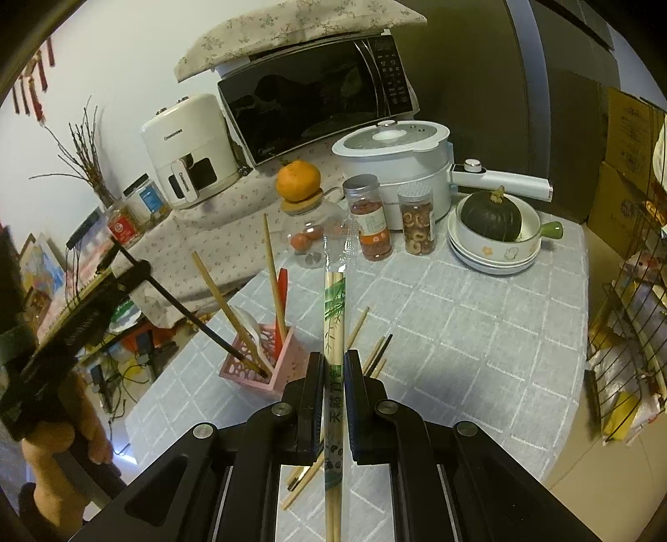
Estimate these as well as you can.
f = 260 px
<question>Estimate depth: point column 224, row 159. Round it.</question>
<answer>57 centimetres or so.</answer>
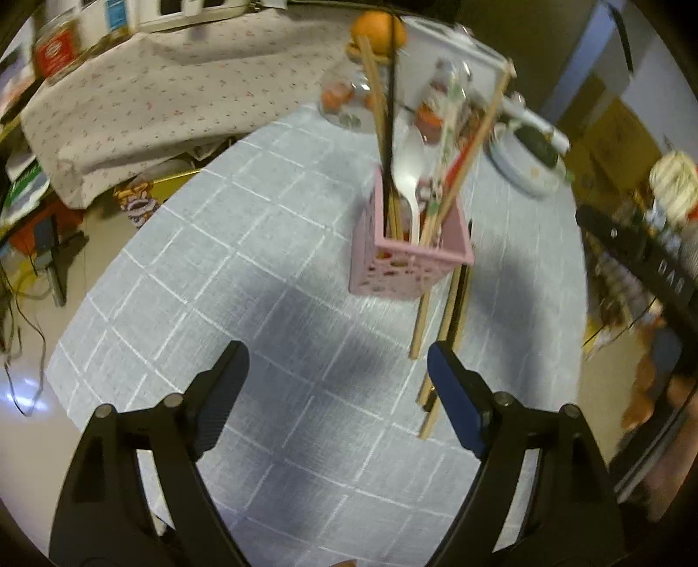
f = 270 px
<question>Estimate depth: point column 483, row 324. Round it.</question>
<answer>26 centimetres or so.</answer>
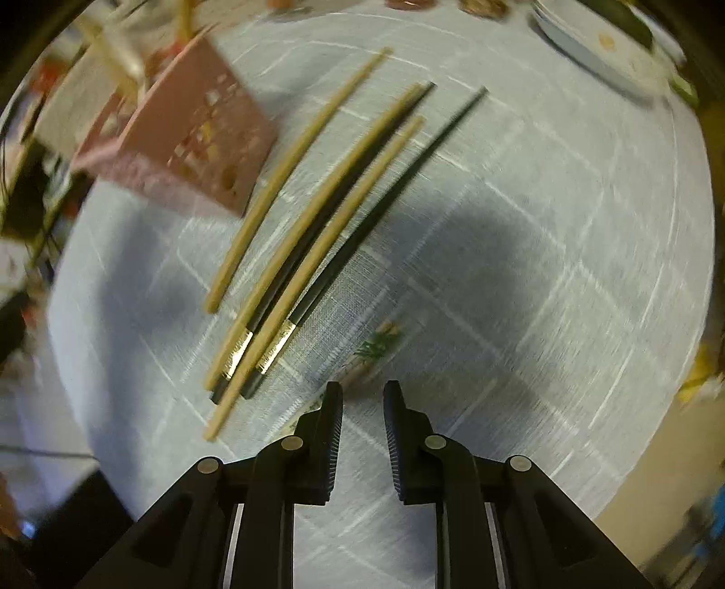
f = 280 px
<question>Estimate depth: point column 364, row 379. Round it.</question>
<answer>13 centimetres or so.</answer>
